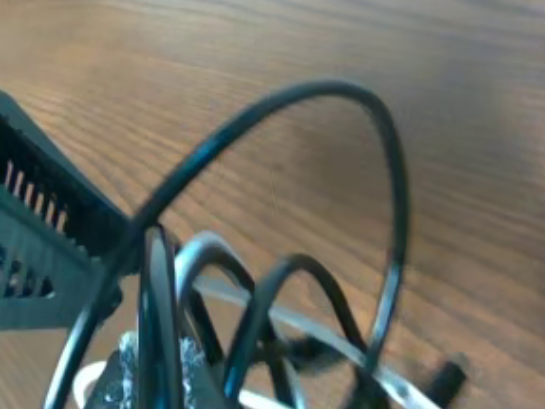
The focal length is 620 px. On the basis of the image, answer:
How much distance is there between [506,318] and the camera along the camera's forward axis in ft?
1.01

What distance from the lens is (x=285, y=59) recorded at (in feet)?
1.55

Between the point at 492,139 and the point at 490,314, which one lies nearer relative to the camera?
the point at 490,314

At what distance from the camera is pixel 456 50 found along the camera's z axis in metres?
0.41

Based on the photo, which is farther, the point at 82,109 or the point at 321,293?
the point at 82,109

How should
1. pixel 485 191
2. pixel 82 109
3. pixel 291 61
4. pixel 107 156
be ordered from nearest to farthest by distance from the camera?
pixel 485 191 < pixel 291 61 < pixel 107 156 < pixel 82 109

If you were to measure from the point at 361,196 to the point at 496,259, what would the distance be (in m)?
0.08

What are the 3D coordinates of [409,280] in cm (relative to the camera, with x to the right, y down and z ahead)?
(6.7, 3.9, 33.8)

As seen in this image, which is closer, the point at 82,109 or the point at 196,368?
the point at 196,368

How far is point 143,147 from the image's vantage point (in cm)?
50.0

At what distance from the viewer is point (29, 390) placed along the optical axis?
0.41m

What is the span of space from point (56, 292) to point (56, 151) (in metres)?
0.06

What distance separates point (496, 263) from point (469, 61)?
0.441ft

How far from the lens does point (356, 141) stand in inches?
15.85

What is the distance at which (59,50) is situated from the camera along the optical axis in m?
0.66

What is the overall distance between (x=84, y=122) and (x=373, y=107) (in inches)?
11.33

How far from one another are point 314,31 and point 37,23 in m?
0.43

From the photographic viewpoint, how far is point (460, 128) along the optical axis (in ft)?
1.23

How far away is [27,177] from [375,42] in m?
0.31

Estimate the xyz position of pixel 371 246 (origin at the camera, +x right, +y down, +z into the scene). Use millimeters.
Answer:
(52, 23, 359)

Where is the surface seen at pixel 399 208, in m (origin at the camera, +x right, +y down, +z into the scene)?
(0.068, 0.002, 0.362)

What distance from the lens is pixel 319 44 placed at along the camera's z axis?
0.47m

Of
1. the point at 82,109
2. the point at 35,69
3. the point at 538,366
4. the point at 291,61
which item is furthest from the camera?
the point at 35,69
